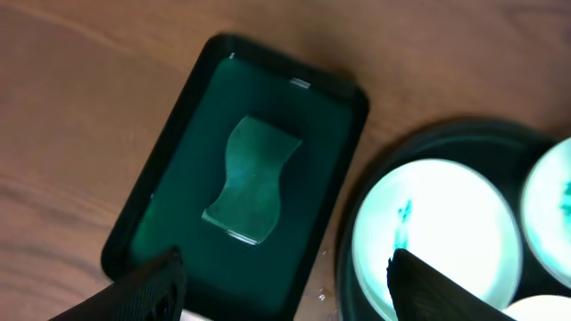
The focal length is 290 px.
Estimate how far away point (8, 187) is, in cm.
30.5
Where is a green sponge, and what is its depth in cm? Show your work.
Position in the image: (252, 178)
Opposite edges: (233, 237), (271, 126)
Span in pixels = √((271 - 233)² + (237 - 126)²) = 117 px
Actual span ≈ 12.2 cm
Distance = focal length · actual span / span in pixels = 290 · 12.2 / 117 = 30.2 cm
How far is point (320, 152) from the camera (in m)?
0.34
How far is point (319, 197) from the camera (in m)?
0.33
